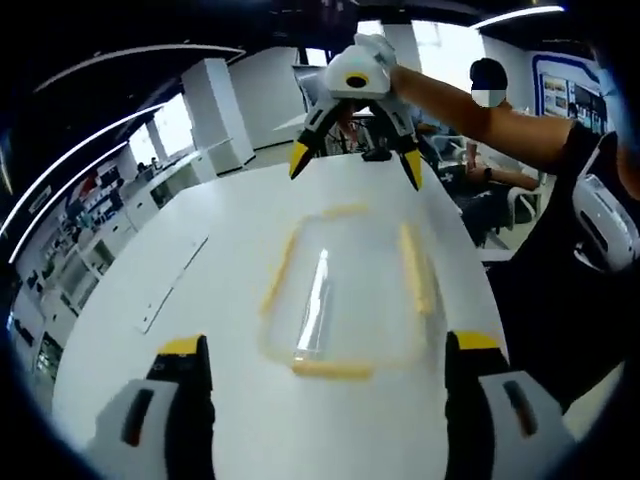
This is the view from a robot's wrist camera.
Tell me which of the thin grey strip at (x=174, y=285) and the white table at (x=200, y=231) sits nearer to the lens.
the thin grey strip
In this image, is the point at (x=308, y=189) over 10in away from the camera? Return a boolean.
true
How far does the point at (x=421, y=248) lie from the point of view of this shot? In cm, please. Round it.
31cm
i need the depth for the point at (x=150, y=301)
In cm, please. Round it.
33cm
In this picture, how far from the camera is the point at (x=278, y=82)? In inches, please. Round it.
142in
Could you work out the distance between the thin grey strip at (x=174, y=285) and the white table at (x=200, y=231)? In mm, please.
199mm
